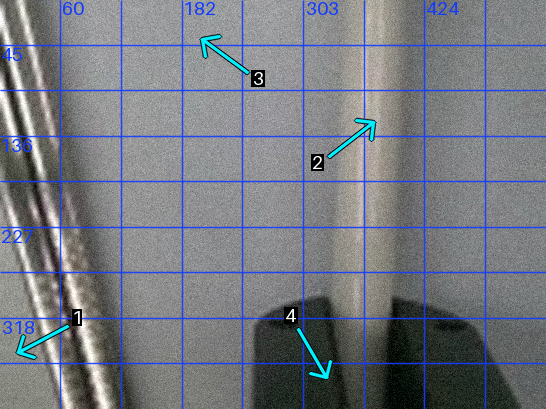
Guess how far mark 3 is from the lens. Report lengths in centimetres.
11.2
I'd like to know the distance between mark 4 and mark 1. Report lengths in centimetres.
4.7
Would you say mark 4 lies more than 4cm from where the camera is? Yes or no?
Yes
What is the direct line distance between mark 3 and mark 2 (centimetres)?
2.3
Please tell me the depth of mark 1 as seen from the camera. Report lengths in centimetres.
11.1
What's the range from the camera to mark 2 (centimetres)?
11.0
